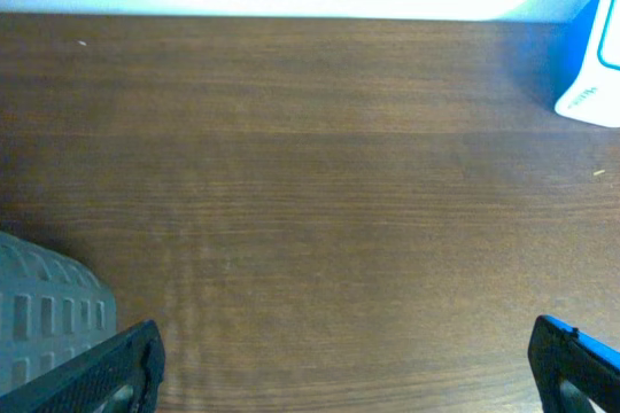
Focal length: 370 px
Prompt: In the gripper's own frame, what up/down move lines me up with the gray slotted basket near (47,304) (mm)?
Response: 85 mm down

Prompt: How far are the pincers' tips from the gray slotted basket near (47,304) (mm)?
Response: 234 mm

